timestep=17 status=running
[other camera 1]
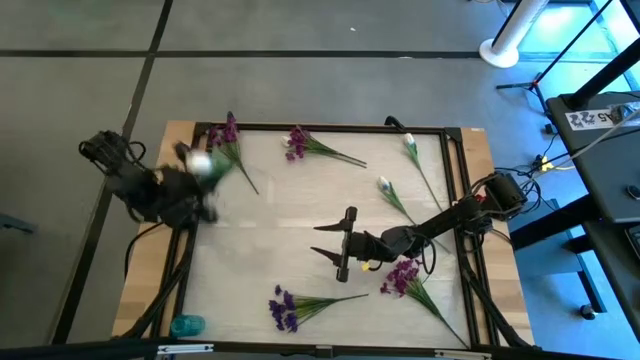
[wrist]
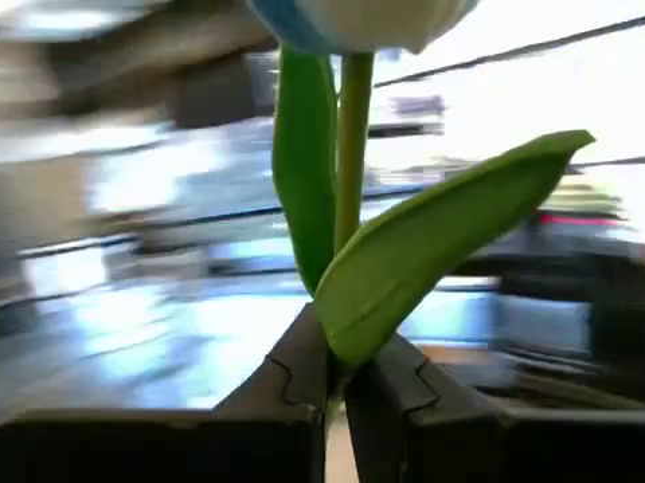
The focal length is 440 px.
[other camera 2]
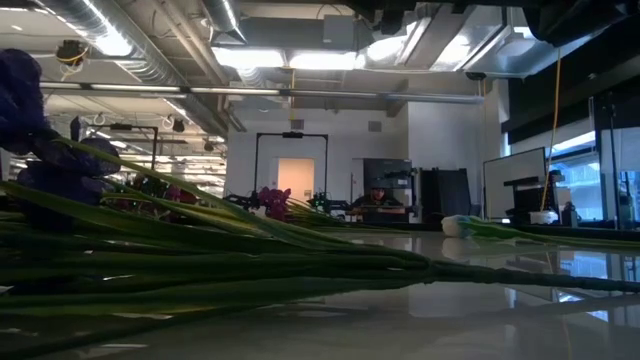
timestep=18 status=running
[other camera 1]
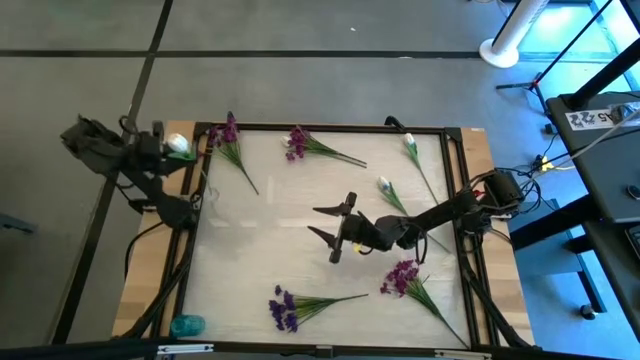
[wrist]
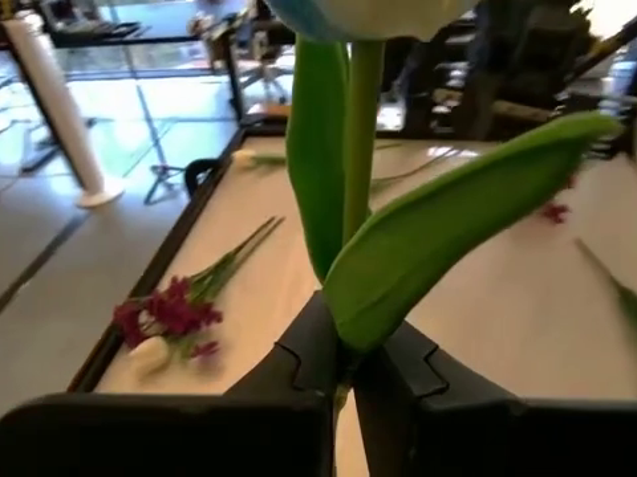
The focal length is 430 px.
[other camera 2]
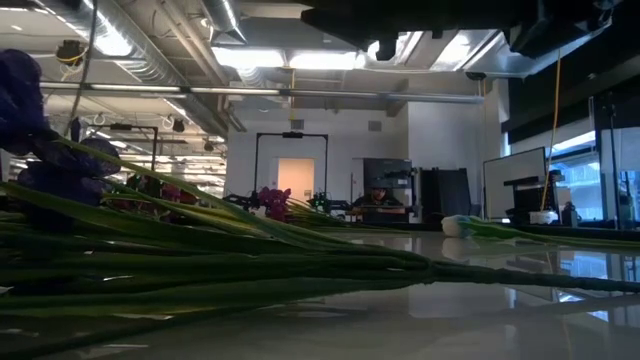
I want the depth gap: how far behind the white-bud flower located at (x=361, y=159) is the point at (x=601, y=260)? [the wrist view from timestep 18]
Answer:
about 1.7 feet
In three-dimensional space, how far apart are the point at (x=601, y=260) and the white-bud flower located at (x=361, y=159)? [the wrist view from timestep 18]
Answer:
about 2.1 feet
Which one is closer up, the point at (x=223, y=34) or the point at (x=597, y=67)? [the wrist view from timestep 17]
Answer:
the point at (x=597, y=67)
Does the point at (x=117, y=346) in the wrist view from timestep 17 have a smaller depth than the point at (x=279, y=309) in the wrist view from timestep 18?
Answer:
no
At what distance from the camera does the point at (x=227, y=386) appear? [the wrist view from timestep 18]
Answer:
about 1.6 feet
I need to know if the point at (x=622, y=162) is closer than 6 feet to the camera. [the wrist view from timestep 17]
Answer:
no
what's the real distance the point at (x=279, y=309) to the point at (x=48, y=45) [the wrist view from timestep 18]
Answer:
about 6.8 feet
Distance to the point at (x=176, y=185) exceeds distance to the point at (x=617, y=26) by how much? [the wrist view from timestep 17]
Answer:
about 3.6 feet
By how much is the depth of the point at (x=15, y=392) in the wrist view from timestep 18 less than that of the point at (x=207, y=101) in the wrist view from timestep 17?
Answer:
7.0 feet
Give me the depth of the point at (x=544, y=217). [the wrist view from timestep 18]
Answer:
about 2.2 feet
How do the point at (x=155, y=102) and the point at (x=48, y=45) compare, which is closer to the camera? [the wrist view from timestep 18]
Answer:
the point at (x=48, y=45)
